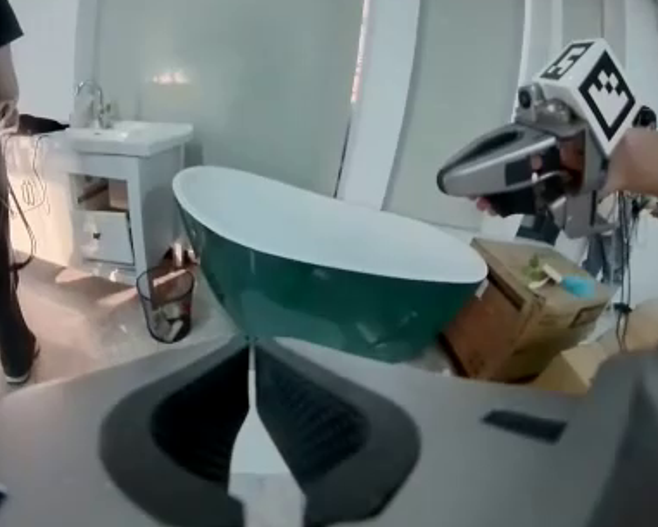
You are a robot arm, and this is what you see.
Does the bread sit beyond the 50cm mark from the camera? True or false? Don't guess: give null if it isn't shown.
null
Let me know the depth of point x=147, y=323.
~92.2cm.
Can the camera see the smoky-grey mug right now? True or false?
False.
